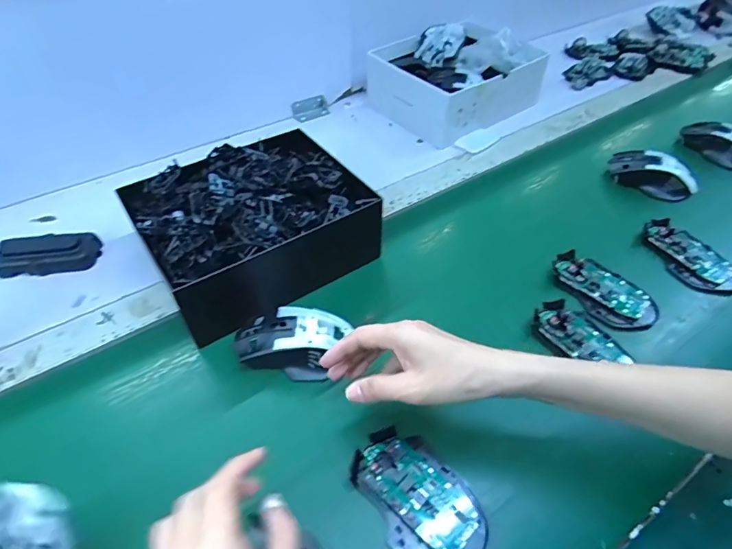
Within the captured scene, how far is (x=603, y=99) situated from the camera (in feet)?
2.654

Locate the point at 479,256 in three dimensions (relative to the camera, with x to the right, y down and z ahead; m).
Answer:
(0.196, -0.031, 0.783)

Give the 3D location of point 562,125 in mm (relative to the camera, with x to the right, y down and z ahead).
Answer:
(332, -251, 763)

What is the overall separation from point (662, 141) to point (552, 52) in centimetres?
34.4

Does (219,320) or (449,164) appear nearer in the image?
(219,320)

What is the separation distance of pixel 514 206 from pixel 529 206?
0.026 m

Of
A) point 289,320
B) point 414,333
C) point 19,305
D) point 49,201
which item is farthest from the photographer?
point 49,201

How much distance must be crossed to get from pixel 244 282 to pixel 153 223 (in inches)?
4.17

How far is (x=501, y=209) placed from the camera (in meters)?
0.707

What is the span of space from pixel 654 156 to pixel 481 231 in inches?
10.27

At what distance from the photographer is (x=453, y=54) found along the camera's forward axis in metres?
0.765

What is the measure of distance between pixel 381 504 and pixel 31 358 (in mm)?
360

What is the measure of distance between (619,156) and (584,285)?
0.280 metres

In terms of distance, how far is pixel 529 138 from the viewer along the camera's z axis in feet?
2.418

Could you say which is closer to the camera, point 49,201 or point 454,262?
point 49,201

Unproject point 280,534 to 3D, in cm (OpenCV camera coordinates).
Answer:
(-5.2, 15.7, 27.4)

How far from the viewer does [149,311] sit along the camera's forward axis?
478 millimetres

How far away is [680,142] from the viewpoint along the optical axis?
743 mm

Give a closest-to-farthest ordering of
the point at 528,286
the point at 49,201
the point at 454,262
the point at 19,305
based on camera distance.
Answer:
the point at 19,305
the point at 49,201
the point at 528,286
the point at 454,262

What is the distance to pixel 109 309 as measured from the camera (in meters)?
0.478

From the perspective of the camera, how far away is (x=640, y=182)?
2.036 ft

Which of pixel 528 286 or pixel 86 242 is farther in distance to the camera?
pixel 528 286

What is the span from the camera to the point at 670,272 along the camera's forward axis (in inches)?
20.58
